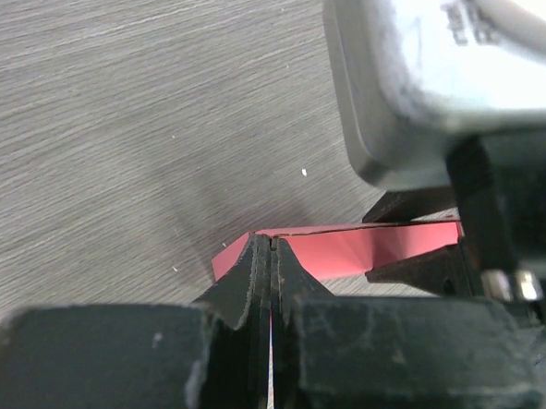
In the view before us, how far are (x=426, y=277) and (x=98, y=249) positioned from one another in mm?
176

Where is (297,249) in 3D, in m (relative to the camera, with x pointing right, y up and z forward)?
(0.011, -0.020, 0.159)

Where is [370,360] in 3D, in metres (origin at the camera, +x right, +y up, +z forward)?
(0.008, -0.013, 0.031)

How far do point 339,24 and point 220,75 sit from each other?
21.8cm

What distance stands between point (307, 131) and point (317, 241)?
136mm

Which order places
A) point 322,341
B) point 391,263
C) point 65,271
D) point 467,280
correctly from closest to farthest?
point 322,341, point 467,280, point 391,263, point 65,271

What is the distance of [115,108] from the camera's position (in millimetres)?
227

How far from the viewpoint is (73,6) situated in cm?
22.8

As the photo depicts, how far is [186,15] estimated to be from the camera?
0.836 feet

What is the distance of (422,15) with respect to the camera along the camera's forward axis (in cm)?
3.8

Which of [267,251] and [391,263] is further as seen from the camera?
[391,263]

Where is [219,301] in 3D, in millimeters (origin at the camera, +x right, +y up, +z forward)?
(-12, -22, 82)

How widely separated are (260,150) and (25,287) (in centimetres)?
16.2

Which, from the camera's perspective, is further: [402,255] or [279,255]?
[402,255]

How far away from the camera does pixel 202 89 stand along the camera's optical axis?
0.822ft

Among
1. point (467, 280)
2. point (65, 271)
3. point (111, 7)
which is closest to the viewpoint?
point (467, 280)

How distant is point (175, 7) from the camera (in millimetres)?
253

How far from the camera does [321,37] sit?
0.296m

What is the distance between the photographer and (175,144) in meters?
0.237

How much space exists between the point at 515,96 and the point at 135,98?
23.3 centimetres

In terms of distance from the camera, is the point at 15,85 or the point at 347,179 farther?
the point at 347,179

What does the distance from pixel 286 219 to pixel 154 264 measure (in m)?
0.093

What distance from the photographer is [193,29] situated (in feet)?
0.838
